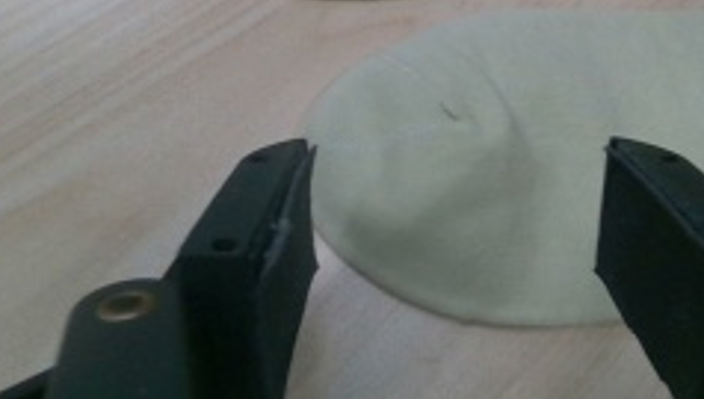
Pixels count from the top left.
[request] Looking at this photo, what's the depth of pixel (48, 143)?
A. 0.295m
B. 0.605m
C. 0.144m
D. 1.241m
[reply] C
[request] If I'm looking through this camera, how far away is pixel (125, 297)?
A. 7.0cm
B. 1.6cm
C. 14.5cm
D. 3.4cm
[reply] A
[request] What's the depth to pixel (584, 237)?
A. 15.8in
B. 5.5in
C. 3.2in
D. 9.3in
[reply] B
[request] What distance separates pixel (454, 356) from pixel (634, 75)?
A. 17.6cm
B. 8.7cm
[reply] B
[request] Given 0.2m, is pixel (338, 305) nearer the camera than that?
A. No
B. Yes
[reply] B
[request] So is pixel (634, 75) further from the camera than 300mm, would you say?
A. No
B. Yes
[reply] A
